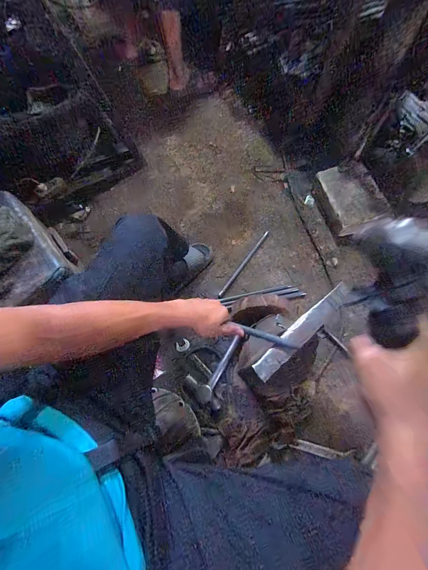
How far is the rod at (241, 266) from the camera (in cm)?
104.1
